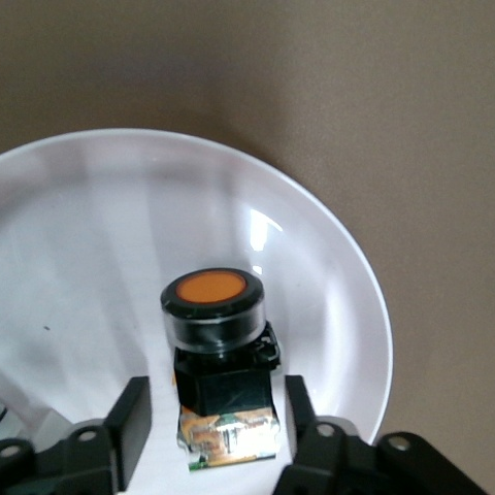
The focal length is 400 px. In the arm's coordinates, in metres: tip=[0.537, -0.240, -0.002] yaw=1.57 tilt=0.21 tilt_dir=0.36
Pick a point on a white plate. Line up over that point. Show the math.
White plate: pixel (65, 234)
Going straight down, the gripper lands at: (216, 394)
Gap right in the picture ≈ -0.050 m
Gap up in the picture ≈ 0.070 m
Picture right, in the arm's axes = (cos(yaw), sin(yaw)) = (cos(1.57), sin(1.57)) = (0.001, 1.000)
Picture up, in the arm's axes = (-sin(yaw), cos(yaw)) = (-1.000, 0.001)
Move = gap right * picture right + gap up * picture up = -0.050 * (0.001, 1.000) + 0.070 * (-1.000, 0.001) = (-0.070, -0.050) m
New position = tip + move = (0.537, -0.240) + (-0.070, -0.050) = (0.467, -0.290) m
Distance to move = sqrt((-0.070)^2 + (-0.050)^2) = 0.086 m
Already lined up (within 0.02 m)? 0.086 >= 0.02, so no
